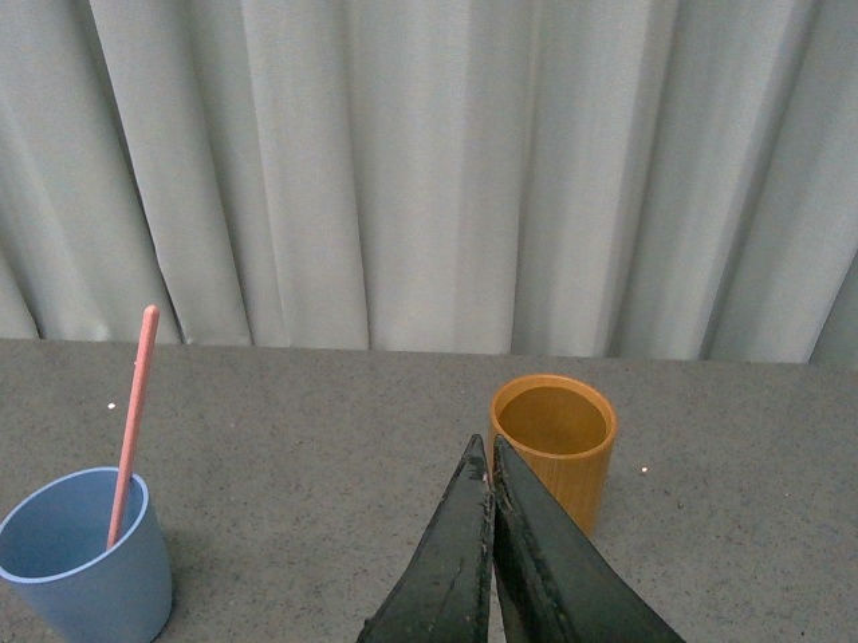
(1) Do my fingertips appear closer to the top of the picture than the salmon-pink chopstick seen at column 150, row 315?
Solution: No
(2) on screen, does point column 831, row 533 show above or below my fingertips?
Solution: Below
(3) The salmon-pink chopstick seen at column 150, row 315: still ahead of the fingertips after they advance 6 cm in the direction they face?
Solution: Yes
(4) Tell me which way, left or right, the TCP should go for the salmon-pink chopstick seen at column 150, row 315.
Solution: left
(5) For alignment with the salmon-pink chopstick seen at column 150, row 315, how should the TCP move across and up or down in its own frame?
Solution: Left 14.4 cm / down 5.4 cm
